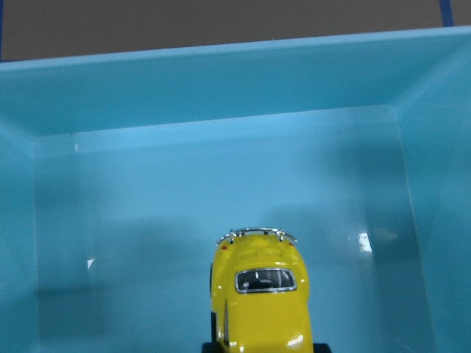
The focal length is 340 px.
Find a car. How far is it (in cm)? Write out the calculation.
Position in the image: (259, 279)
Opposite edges: (210, 290), (309, 290)
Size in pixels = 309 - 210 = 99 px
True size ≈ 4.2 cm
Depth = focal length × true size / size in pixels = 340 × 4.2 / 99 = 14.4 cm
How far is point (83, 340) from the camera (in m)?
0.254
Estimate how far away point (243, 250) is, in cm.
14.5
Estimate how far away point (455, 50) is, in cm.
20.1
